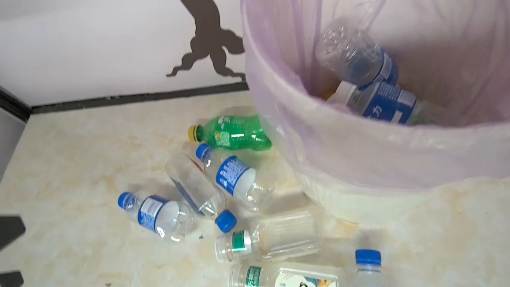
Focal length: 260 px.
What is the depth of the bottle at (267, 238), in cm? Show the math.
True span ~ 16.6 cm
Edge pixels: (214, 249), (319, 229)
Apparent span = sqrt((319 - 214)**2 + (249 - 229)**2) = 107 px
Distance = focal length * true span / apparent span = 260 * 16.6 / 107 = 40.3 cm
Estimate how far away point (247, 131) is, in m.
0.461
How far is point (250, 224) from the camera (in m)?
0.447
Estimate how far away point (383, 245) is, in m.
0.388
